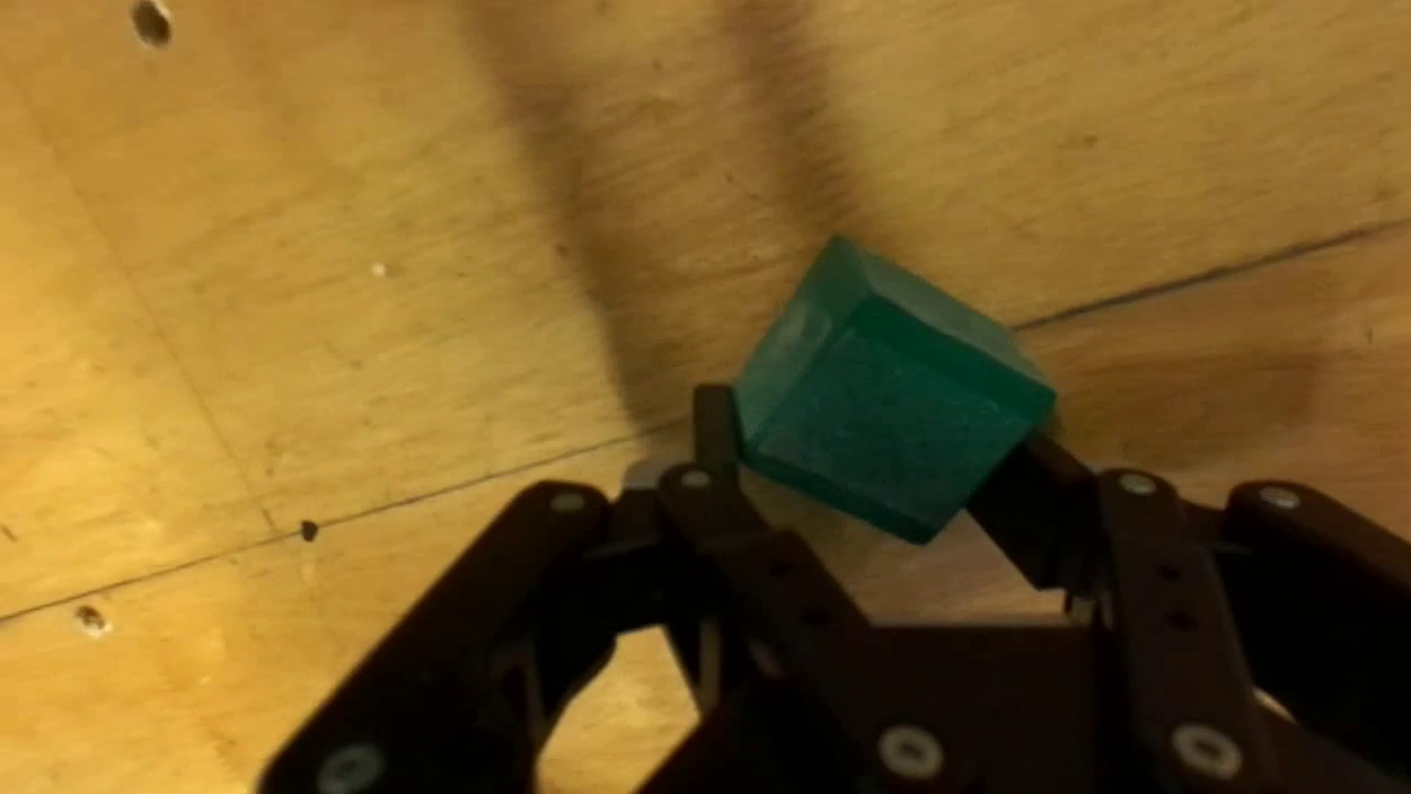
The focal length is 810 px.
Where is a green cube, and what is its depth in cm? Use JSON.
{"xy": [894, 395], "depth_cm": 13.8}
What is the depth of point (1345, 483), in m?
0.16
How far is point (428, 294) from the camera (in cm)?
18.7
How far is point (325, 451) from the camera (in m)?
0.21
